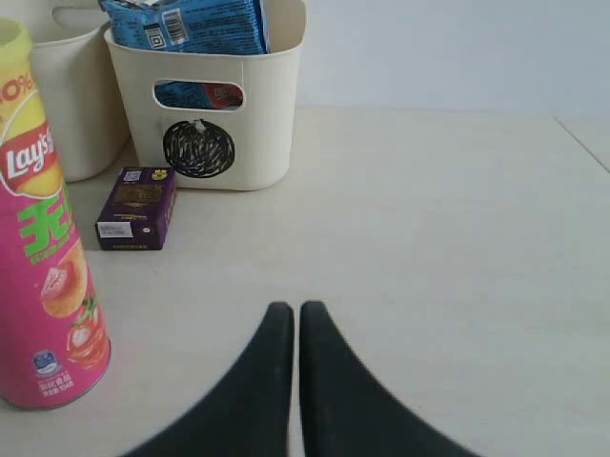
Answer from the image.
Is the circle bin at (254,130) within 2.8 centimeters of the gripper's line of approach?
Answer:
Nope
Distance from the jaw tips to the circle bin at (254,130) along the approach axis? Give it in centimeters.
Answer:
32.7 centimeters ahead.
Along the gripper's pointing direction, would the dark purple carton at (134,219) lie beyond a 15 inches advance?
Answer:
Nope
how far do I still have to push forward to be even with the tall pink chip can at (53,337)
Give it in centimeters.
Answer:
That'd be 11.0 centimeters.
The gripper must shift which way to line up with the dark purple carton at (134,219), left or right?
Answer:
Easy: left.
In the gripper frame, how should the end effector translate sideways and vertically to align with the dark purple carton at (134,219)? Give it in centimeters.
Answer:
The gripper should go 13.4 centimeters left and 7.1 centimeters down.
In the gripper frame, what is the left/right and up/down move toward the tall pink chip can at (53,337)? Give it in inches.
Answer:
To line the gripper up with the tall pink chip can at (53,337) in its own frame, it should move 5.1 inches left and 3.1 inches down.
